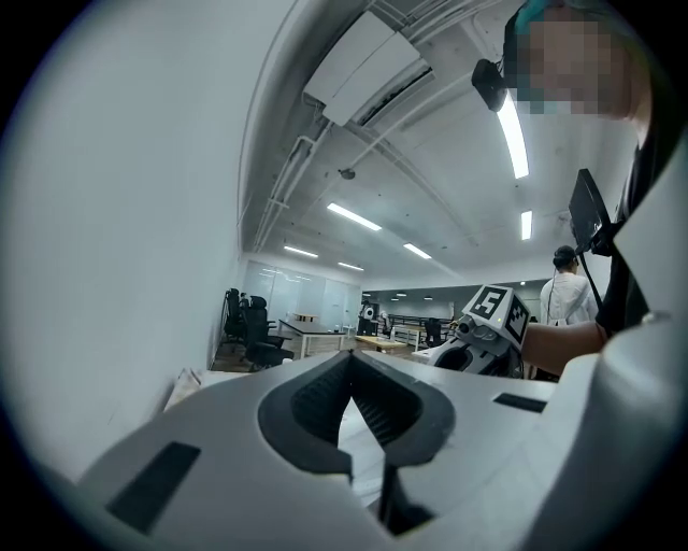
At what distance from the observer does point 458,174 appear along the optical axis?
2.201m

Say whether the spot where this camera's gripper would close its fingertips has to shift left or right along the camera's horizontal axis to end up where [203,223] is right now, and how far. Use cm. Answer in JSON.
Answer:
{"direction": "left", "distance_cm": 86.8}

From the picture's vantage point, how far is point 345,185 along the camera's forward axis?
319.4cm

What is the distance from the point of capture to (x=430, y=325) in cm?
396.2

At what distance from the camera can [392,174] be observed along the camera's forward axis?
269.3cm

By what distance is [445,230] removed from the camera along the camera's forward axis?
4064mm

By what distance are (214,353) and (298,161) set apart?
3.136 metres

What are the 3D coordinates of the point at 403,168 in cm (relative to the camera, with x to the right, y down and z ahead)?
(92.5, -169.8, 230.5)

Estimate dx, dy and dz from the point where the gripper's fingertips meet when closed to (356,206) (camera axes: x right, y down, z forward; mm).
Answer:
(225, -1696, 3733)

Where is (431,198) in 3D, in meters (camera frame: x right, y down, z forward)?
(1.679, -1.465, 2.843)

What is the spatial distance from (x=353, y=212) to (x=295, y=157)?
4.629 ft

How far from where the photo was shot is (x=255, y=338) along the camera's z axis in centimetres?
193.3

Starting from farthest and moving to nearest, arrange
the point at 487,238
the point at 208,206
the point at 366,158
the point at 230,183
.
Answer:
the point at 487,238 → the point at 366,158 → the point at 230,183 → the point at 208,206

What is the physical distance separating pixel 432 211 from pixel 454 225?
876mm

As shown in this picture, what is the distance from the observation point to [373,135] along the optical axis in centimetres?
174.4

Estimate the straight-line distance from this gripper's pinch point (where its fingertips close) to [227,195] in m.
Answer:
1.556

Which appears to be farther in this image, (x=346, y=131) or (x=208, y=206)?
(x=346, y=131)

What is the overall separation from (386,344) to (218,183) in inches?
98.59

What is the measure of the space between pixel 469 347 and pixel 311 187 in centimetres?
390.6

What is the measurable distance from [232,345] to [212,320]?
169.7cm

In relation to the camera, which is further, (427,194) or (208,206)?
(427,194)

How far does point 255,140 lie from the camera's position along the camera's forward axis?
124.3 centimetres

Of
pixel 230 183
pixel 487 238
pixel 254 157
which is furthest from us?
pixel 487 238

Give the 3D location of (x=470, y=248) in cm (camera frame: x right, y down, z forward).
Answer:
(402.2, -79.0, 451.5)

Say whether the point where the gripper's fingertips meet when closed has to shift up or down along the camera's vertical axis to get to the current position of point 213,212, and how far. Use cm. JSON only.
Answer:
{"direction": "up", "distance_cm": 46.0}

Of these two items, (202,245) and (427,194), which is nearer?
(202,245)

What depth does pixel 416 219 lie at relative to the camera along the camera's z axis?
3.880 meters
